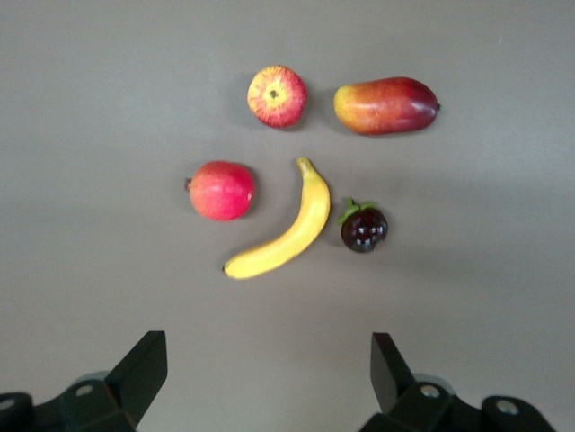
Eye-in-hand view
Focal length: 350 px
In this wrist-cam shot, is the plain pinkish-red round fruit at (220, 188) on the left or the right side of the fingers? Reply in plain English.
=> For alignment with the plain pinkish-red round fruit at (220, 188), the direction of travel is left.
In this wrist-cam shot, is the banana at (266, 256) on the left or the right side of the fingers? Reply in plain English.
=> For alignment with the banana at (266, 256), the direction of travel is left.
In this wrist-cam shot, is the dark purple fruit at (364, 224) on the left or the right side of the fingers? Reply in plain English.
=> For alignment with the dark purple fruit at (364, 224), the direction of travel is right.
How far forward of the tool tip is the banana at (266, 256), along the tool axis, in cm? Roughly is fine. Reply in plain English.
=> Depth-wise, along the approach, the banana at (266, 256) lies in front of the fingers by 30 cm.
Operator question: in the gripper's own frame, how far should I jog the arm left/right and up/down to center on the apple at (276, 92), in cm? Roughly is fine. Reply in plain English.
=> The alignment correction needed for the apple at (276, 92) in gripper coordinates is 1 cm to the left and 19 cm up.
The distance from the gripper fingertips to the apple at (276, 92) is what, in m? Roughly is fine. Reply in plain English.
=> The gap from the gripper tips to the apple at (276, 92) is around 0.31 m.
